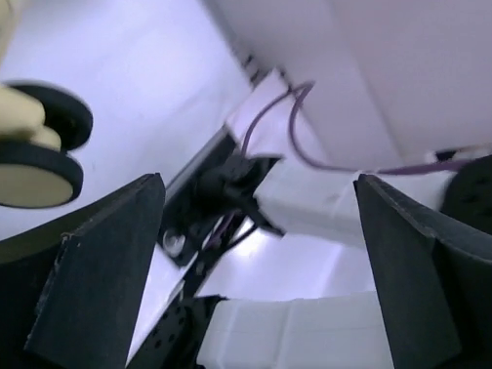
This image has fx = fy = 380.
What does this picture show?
It's a blurry gripper's-eye view of white and black mechanical parts and a loose cable against a pale background.
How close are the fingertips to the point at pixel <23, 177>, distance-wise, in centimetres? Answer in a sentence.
The straight-line distance between the gripper tips and the point at pixel <23, 177> is 12.1 cm.
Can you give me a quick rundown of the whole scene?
Two dark gripper fingers reach in from the bottom corners, with pale, rounded robot-like parts and black fittings between and beyond them. A dark purplish cable loops across the right side, and a cream part with black round edges sits at the left. The background is pale with a lavender tint, and much of the view is blurry.
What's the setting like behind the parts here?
It's a plain, pale area with a lavender tint, probably indoors.
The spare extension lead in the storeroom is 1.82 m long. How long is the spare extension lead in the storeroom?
The spare extension lead is 1.82 m long.
